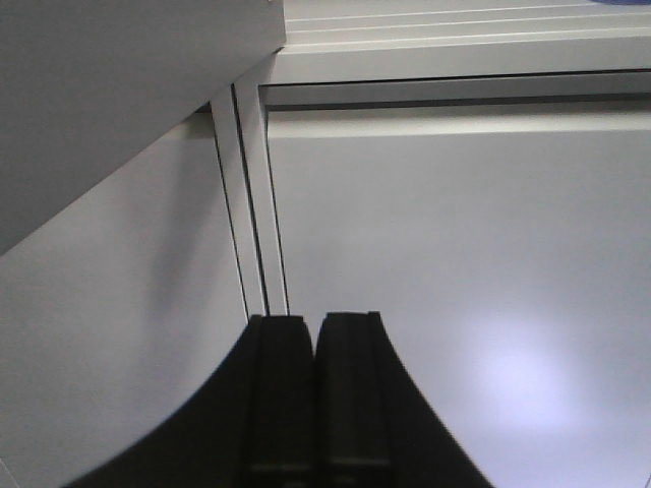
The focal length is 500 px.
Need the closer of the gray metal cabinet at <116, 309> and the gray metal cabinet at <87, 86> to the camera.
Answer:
The gray metal cabinet at <87, 86>
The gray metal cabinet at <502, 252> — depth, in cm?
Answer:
Approx. 45.0 centimetres
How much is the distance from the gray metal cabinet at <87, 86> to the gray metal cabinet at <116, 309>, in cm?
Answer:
Approx. 40.8 centimetres
